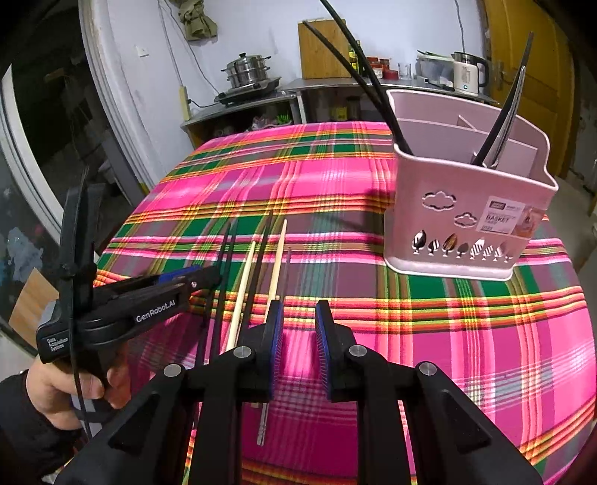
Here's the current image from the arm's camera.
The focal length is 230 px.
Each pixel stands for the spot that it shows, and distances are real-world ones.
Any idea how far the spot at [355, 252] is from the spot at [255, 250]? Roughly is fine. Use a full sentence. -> The vector from the spot at [355, 252] to the spot at [255, 250] has a length of 10 centimetres.
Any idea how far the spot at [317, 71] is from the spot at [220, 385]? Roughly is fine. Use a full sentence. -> The vector from the spot at [317, 71] to the spot at [220, 385] has a length of 163 centimetres.
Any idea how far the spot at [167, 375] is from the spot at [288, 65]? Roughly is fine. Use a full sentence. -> The vector from the spot at [167, 375] to the spot at [288, 65] has a length of 173 centimetres.
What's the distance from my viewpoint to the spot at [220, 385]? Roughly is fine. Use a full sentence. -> In this image, the depth of the spot at [220, 385] is roughly 6 centimetres.
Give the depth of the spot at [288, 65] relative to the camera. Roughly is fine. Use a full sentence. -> The z-distance from the camera to the spot at [288, 65] is 119 centimetres.
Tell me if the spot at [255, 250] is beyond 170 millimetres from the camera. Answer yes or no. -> Yes
